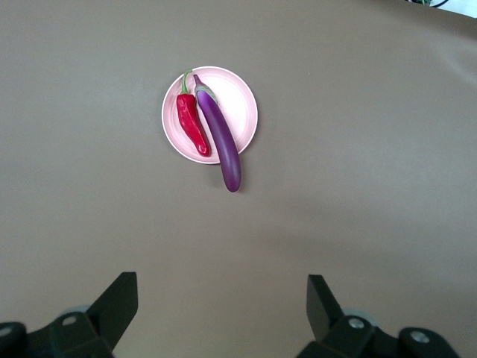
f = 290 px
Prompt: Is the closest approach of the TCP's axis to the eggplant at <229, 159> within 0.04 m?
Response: nope

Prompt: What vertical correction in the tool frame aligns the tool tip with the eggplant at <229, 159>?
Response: 7.0 cm up

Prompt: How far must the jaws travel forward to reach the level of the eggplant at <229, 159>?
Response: about 41.0 cm

